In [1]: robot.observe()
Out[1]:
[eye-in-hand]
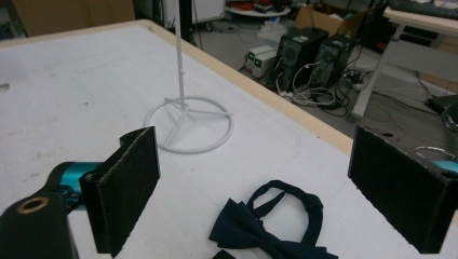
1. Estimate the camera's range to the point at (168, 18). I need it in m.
The point at (168, 18) sits about 1.68 meters away.
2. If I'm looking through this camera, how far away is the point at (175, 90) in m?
Roughly 0.44 meters.
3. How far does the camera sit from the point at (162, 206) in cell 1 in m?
Its depth is about 0.26 meters.
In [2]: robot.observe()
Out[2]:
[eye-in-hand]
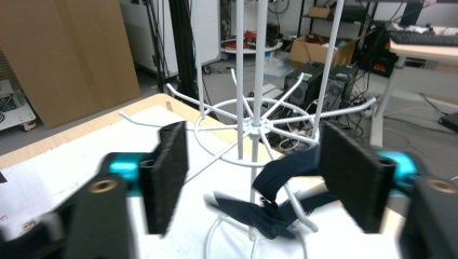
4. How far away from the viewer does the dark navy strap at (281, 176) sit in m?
Its depth is about 0.15 meters.
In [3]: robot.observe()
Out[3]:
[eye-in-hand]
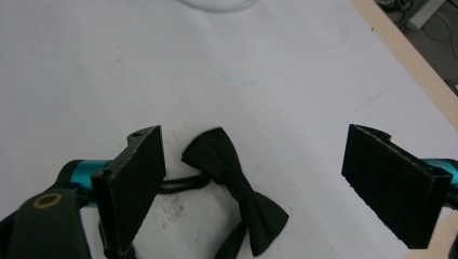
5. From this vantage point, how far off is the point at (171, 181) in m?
Looks like 0.18 meters.
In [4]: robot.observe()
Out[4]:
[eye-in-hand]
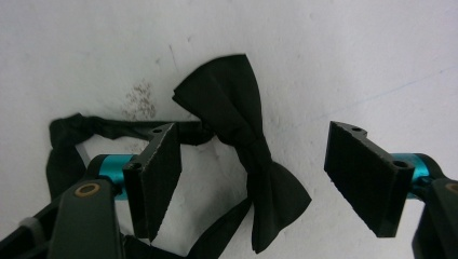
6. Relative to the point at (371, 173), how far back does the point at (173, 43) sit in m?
Close to 0.05 meters.
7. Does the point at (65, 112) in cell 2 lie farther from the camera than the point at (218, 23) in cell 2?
no
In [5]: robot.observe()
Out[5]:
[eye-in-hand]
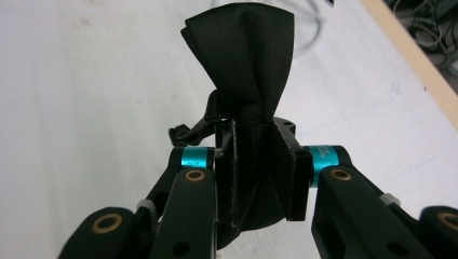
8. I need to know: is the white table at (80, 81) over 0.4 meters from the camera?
no
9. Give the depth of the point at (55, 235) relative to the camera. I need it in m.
The depth is 0.17 meters.
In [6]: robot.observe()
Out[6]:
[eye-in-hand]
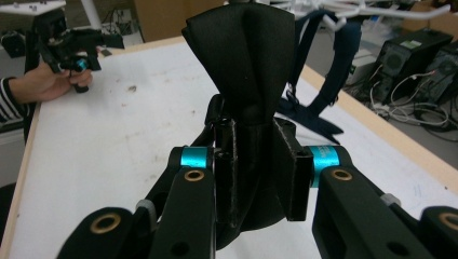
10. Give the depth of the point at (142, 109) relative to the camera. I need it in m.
It's about 0.43 meters away.
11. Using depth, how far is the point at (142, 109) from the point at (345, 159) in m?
Around 0.41 meters, point to point.
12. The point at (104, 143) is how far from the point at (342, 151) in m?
Roughly 0.37 meters.
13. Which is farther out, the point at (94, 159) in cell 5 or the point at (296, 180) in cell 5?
The point at (94, 159) in cell 5 is farther.
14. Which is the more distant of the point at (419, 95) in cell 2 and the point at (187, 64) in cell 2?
The point at (419, 95) in cell 2 is more distant.
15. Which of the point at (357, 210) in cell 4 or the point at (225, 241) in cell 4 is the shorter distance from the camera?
Looks like the point at (357, 210) in cell 4.
